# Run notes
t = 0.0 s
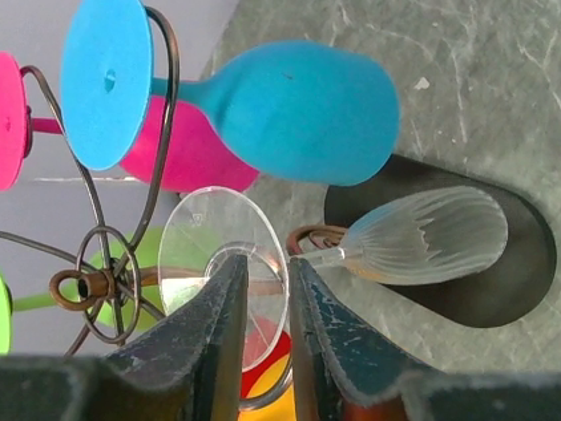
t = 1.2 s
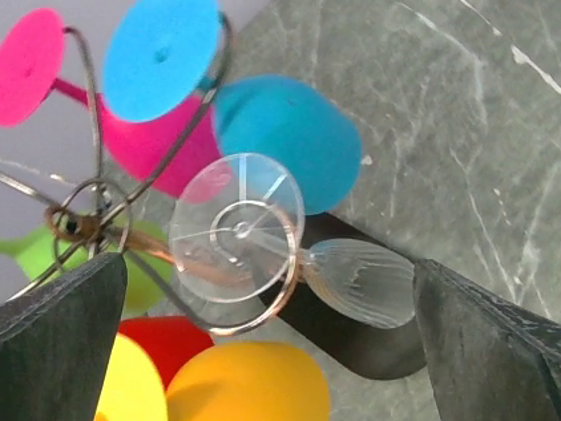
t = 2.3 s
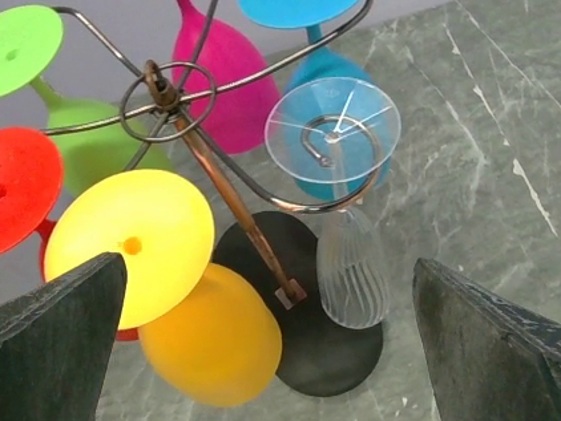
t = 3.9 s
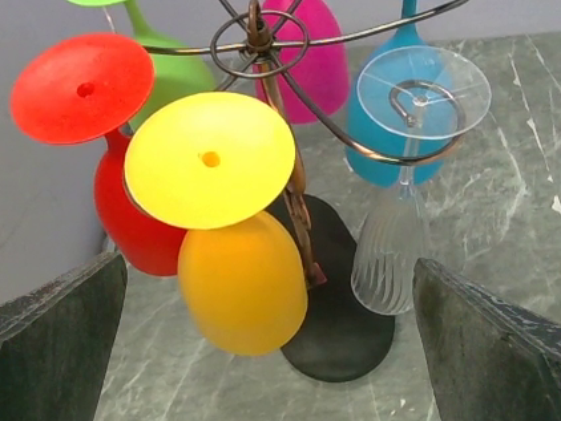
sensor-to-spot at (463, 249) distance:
0.56 meters
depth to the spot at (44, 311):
0.10 meters
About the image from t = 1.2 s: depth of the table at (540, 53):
0.49 meters
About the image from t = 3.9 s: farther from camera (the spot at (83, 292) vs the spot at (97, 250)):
the spot at (97, 250)
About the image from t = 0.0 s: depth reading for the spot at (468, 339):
0.46 meters
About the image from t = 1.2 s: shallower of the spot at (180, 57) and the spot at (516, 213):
the spot at (180, 57)
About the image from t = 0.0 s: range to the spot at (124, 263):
0.25 meters
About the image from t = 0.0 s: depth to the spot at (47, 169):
0.65 meters
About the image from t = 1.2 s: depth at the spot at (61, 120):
0.67 meters
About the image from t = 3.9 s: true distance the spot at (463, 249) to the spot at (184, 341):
0.31 meters
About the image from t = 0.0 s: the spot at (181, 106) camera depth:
0.32 meters
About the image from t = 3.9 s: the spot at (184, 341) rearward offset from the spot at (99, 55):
0.27 meters
